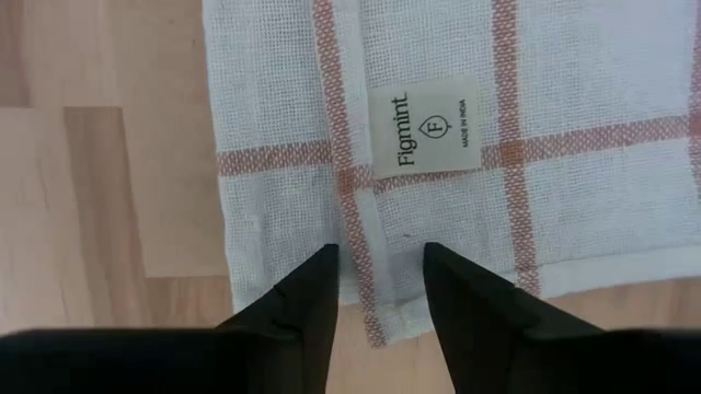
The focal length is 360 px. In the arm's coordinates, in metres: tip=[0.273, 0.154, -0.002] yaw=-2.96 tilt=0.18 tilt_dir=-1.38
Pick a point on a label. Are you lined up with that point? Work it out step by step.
Label: at (424, 132)
Going straight down, the gripper lands at: (385, 260)
Offset right in the image ≈ 0.012 m
Offset up in the image ≈ 0.039 m
Image right, in the arm's axes = (cos(yaw), sin(yaw)) = (cos(-2.96), sin(-2.96)) = (-0.984, -0.181)
Image up, in the arm's axes = (-sin(yaw), cos(yaw)) = (0.181, -0.984)
Move = offset right × image right + offset up × image up = 0.012 × (-0.984, -0.181) + 0.039 × (0.181, -0.984) = (-0.005, -0.041) m
New position = tip + move = (0.273, 0.154) + (-0.005, -0.041) = (0.268, 0.113) m
Distance to move = √((-0.005)² + (-0.041)²) = 0.041 m
Lined up (within 0.02 m)? 0.041 ≥ 0.02, so no
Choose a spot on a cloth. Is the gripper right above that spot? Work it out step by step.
Cloth: at (573, 213)
Going straight down, the gripper lands at: (385, 260)
Offset right in the image ≈ 0.061 m
Offset up in the image ≈ 0.014 m
Image right, in the arm's axes = (cos(yaw), sin(yaw)) = (cos(-2.96), sin(-2.96)) = (-0.984, -0.181)
Image up, in the arm's axes = (-sin(yaw), cos(yaw)) = (0.181, -0.984)
Move = offset right × image right + offset up × image up = 0.061 × (-0.984, -0.181) + 0.014 × (0.181, -0.984) = (-0.057, -0.025) m
New position = tip + move = (0.273, 0.154) + (-0.057, -0.025) = (0.216, 0.129) m
Distance to move = √((-0.057)² + (-0.025)²) = 0.062 m
Lined up (within 0.02 m)? 0.062 ≥ 0.02, so no
